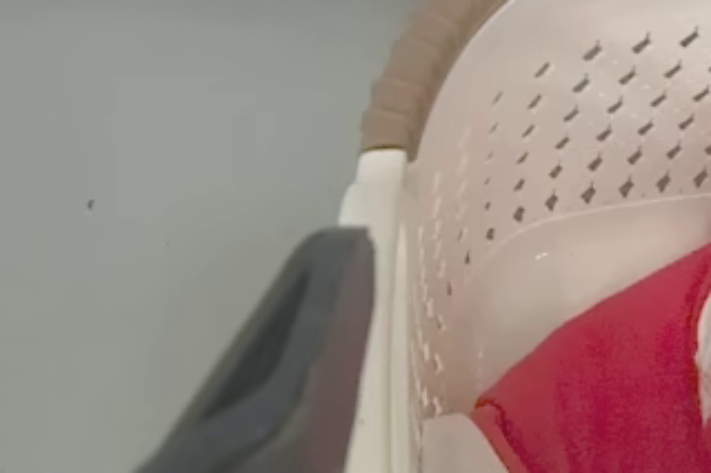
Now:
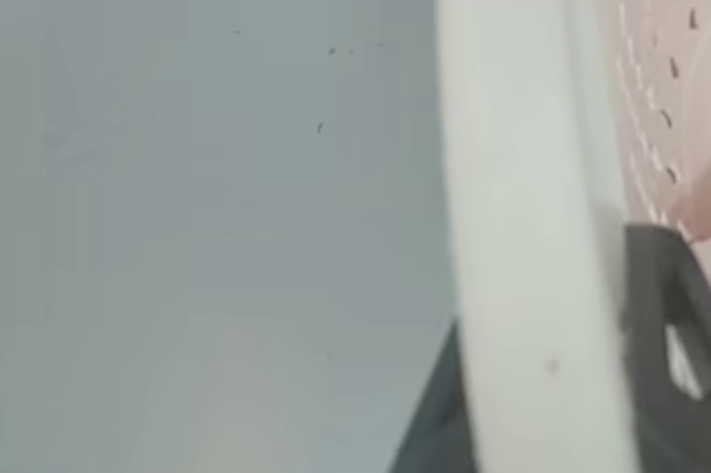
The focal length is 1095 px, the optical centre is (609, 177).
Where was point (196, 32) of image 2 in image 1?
[140, 230]
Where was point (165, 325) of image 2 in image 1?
[76, 434]
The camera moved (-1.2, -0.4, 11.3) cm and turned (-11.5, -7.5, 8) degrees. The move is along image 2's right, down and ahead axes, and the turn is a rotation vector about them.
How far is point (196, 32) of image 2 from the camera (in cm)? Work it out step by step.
In image 1: (140, 230)
Lens distortion: small
Without the rotation = (140, 230) rotated by (11.5, 7.5, -8) degrees = (296, 65)
Parallax in x = 296 - 196 = 100 px
Pixels from centre = 296 - 609 = -313 px
Depth = (focal length · move right - pixels from centre · move ahead) / parallax = (1095 · (-1.2) - (-313) · 11.3) / 100 = (-1314 - (-3536.9)) / 100 = 2222.9 / 100 = 22.2 cm
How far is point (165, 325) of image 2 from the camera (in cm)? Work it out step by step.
In image 1: (76, 434)
Lens distortion: small
Without the rotation = (76, 434) rotated by (11.5, 7.5, -8) degrees = (279, 259)
Parallax in x = 279 - 165 = 114 px
Pixels from centre = 279 - 609 = -330 px
Depth = (focal length · move right - pixels from centre · move ahead) / parallax = (1095 · (-1.2) - (-330) · 11.3) / 114 = (-1314 - (-3729)) / 114 = 2415 / 114 = 21.2 cm
